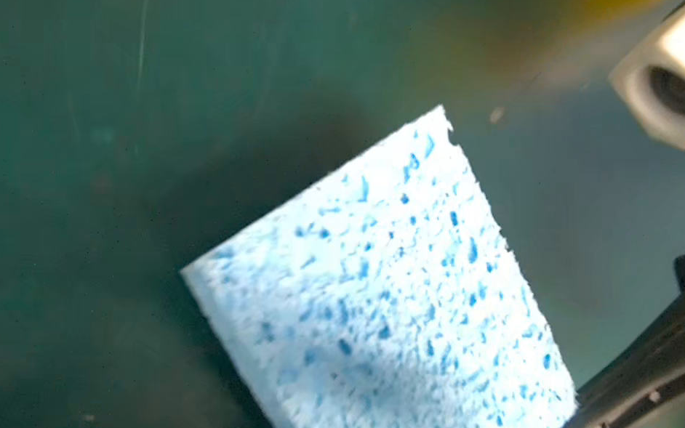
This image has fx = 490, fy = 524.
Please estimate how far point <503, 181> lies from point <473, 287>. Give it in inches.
3.4in.

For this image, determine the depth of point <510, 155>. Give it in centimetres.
20.6cm.

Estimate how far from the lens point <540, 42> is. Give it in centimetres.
23.3cm.

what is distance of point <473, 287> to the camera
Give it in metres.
0.124m.

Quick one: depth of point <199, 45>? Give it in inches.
5.3in.

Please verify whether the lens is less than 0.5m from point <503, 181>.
Yep.

